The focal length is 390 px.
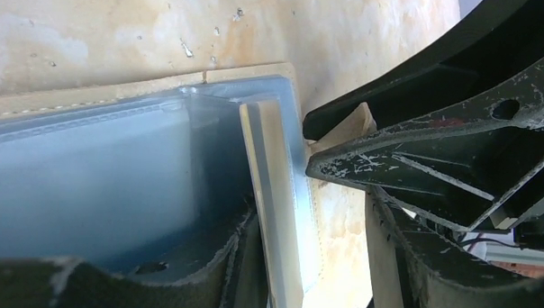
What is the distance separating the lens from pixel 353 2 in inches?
9.36

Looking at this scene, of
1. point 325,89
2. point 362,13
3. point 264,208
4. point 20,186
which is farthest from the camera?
point 362,13

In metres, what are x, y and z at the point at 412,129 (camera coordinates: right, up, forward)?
(0.053, 0.009, 0.143)

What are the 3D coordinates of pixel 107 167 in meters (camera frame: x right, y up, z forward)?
(-0.041, -0.003, 0.103)

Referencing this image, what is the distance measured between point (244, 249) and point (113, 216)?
3.6 centimetres

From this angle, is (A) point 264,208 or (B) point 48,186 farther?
(A) point 264,208

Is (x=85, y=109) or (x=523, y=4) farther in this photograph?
(x=523, y=4)

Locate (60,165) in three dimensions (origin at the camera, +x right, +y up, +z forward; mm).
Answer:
(-48, -2, 95)

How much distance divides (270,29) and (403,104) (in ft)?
0.22

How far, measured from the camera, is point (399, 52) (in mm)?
315

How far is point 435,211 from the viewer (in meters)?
0.17

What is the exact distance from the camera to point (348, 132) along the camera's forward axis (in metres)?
0.17

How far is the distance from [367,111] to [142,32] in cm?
9.8

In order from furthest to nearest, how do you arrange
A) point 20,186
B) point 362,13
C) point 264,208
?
point 362,13, point 264,208, point 20,186

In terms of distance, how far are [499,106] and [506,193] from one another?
0.131ft

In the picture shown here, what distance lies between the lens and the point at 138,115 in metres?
0.11

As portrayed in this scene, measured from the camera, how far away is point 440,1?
0.46 m

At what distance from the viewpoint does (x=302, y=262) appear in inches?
7.04

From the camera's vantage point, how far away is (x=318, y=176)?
0.543 feet

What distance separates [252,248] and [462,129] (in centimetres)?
8.6

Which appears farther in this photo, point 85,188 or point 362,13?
point 362,13

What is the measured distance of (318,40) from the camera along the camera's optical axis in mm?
201

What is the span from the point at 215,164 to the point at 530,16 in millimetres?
134
